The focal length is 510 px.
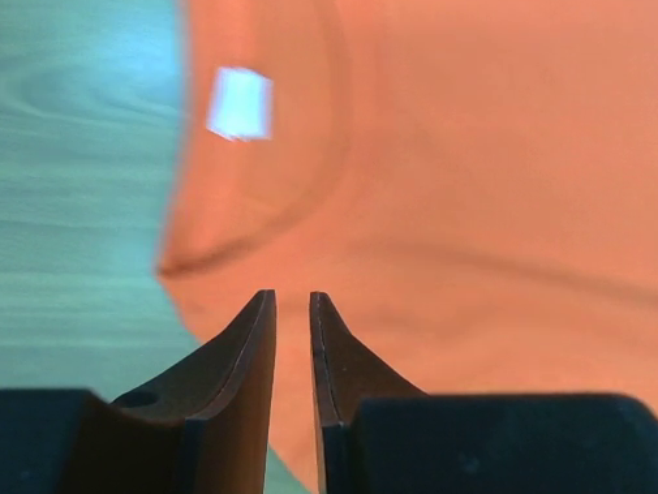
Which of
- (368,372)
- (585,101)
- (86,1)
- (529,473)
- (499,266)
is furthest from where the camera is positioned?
(499,266)

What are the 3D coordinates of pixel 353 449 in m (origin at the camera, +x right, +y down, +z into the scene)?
(0.002, 0.016, 0.041)

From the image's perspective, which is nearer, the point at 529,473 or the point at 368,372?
the point at 529,473

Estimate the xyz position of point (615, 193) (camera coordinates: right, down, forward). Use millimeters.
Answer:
(144, -27, 258)

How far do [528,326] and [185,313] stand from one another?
18.5 centimetres

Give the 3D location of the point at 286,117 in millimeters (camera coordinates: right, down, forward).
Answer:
(-20, -60, 237)

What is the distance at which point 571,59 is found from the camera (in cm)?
23.6

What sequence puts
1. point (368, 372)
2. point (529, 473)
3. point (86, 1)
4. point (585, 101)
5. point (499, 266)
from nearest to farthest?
point (529, 473) → point (368, 372) → point (86, 1) → point (585, 101) → point (499, 266)

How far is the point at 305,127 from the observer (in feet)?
0.784

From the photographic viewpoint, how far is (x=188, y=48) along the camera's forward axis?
22.4cm

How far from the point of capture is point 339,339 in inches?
4.05

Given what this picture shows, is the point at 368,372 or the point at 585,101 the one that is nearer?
the point at 368,372

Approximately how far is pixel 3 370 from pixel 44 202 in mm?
102

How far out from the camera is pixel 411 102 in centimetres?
23.8

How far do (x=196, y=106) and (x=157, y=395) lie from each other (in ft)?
0.607

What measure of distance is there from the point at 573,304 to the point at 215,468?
26.1 cm

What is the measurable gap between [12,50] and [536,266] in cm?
27.3

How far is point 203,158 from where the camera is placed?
241 mm

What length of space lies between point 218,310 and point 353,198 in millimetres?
92

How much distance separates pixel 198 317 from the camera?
268 mm

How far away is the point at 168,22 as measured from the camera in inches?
8.68

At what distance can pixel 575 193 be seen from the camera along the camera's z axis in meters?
0.257
